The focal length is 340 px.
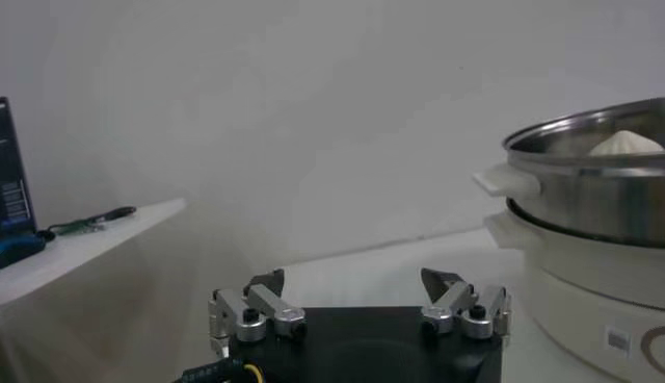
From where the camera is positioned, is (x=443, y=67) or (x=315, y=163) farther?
(x=315, y=163)

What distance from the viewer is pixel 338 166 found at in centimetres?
71.2

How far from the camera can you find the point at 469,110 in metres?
0.657

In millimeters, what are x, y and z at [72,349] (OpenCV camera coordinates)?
(-707, 413, 905)

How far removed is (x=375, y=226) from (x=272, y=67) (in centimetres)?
38.8

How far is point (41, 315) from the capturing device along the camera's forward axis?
2.914ft

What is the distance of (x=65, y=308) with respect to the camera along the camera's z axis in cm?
87.5

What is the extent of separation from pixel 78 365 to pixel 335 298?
82.7 cm

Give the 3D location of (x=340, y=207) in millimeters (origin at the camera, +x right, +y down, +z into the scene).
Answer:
(10, 28, 736)

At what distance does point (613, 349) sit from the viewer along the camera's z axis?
0.298 metres

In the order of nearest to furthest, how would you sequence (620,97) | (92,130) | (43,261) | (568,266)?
(568,266)
(43,261)
(620,97)
(92,130)

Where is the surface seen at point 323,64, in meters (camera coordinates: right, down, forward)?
(-0.024, -0.252, 0.660)

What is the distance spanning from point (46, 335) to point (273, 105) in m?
0.879

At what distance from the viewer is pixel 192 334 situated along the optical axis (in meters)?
0.858

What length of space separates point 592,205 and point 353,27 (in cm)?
51.4

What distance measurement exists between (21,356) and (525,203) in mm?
1281

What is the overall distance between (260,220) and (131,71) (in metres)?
0.407

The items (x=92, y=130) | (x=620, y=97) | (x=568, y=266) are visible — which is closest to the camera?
(x=568, y=266)

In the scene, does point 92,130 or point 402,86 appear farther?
point 92,130

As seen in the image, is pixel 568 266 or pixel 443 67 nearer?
pixel 568 266

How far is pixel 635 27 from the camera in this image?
592 millimetres

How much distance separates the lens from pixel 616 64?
61.0cm

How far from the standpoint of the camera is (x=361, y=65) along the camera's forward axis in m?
0.654
